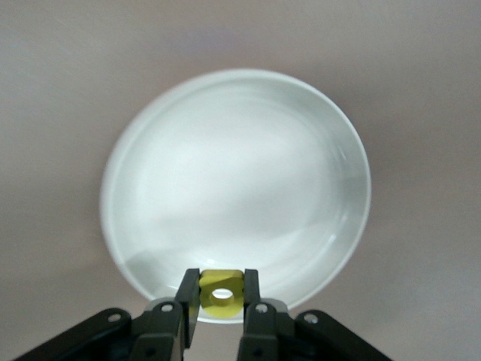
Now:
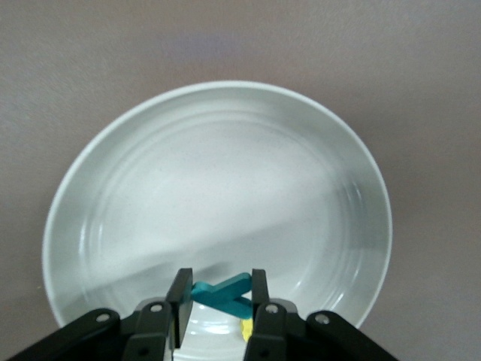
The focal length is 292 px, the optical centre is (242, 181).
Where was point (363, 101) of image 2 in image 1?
[349, 82]
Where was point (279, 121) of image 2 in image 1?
[280, 100]
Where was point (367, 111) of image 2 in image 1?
[353, 90]
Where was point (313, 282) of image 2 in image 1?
[306, 232]
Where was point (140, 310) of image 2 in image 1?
on the gripper
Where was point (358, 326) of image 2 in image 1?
[342, 265]
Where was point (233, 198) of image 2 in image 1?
[242, 164]
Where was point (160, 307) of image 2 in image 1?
on the gripper
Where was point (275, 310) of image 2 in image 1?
on the gripper
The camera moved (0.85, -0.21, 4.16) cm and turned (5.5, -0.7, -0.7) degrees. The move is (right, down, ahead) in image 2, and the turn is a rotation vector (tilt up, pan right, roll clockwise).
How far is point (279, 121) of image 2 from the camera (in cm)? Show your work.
Match in image 1: (280, 100)
Lens distortion: small
With the camera's turn undone = (280, 100) rotated by (-5.5, 0.7, 0.7) degrees = (284, 130)
Shift in y = 130 − 121 = 9 px, too small to triangulate
Depth by eye ≈ 16.3 cm
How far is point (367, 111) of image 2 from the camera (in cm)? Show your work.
Match in image 1: (353, 90)
Lens distortion: small
With the camera's turn undone = (353, 90) rotated by (-5.5, 0.7, 0.7) degrees = (355, 121)
Shift in x = 355 − 367 = -12 px
Pixels from centre = 355 − 242 = 113 px
Depth = (focal length × move right − pixels from centre × move ahead) / shift = (292 × 0.85 − 113 × 4.16) / (-12) = (248.2 − 470.08) / (-12) = -221.88 / (-12) = 18.5 cm
